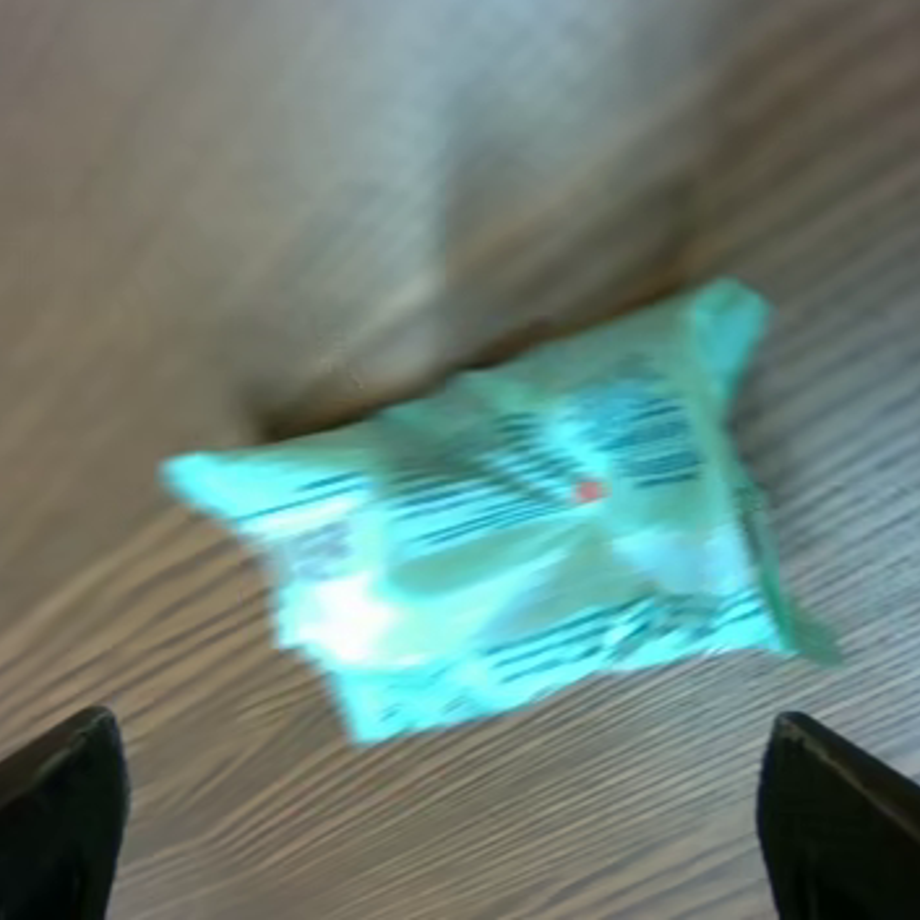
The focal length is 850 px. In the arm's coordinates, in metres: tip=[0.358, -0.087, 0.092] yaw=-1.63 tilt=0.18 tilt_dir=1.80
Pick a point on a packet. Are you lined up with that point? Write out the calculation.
Packet: at (506, 538)
Spot straight below the gripper: (510, 437)
Error right in the image ≈ 0.001 m
Error up in the image ≈ -0.019 m
Image right, in the arm's axes = (cos(yaw), sin(yaw)) = (cos(-1.63), sin(-1.63)) = (-0.059, -0.998)
Image up, in the arm's axes = (-sin(yaw), cos(yaw)) = (0.998, -0.059)
Move = error right · image right + error up · image up = 0.001 · (-0.059, -0.998) + (-0.019) · (0.998, -0.059) = (-0.019, 0.000) m
Target = tip + move = (0.358, -0.087) + (-0.019, 0.000) = (0.339, -0.087) m
Distance to move = √((-0.019)² + 0.000²) = 0.019 m
Lined up (within 0.02 m)? 0.019 < 0.02, so yes
